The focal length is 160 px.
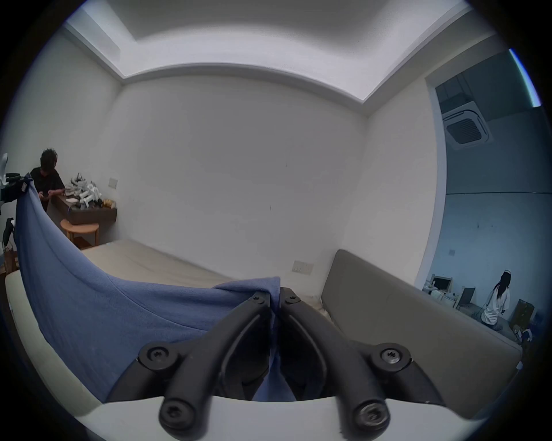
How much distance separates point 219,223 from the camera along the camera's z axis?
4.292ft

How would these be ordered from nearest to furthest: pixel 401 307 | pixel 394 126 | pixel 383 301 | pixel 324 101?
pixel 401 307
pixel 383 301
pixel 394 126
pixel 324 101

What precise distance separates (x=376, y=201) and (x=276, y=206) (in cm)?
78.7

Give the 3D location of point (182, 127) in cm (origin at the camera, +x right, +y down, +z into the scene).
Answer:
(-88.9, -88.6, 121.2)

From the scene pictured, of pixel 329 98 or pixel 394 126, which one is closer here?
pixel 394 126

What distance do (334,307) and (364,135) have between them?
5.233 feet

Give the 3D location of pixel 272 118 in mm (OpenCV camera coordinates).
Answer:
(-31, -912, 1273)

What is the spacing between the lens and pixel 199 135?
1.24 m

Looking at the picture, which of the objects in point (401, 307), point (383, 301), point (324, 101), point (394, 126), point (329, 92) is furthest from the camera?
point (324, 101)

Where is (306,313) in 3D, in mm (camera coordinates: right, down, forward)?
(15, 48, 74)

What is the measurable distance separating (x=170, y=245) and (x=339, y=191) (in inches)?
63.36

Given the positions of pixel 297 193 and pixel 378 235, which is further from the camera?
pixel 297 193

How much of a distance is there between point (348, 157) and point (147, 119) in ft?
6.95

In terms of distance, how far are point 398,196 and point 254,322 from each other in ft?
3.60

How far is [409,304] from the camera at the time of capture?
1.588 ft

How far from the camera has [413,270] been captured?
58.4cm

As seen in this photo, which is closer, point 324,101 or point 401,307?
point 401,307

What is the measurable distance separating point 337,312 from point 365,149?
1.45 metres

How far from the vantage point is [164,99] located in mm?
1157

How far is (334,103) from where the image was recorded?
1.30 metres

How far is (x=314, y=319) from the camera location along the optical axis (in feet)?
0.22

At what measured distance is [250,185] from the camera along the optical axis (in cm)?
130.5

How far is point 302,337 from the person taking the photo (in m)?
0.06
